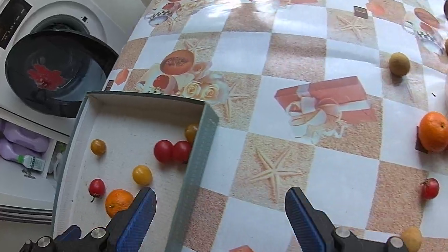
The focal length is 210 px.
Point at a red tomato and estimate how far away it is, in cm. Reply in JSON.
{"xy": [163, 147], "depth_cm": 20.2}
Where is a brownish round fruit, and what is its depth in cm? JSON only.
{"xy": [98, 145], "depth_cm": 24.0}
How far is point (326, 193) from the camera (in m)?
0.16
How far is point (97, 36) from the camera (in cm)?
77.3
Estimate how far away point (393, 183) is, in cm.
13.6
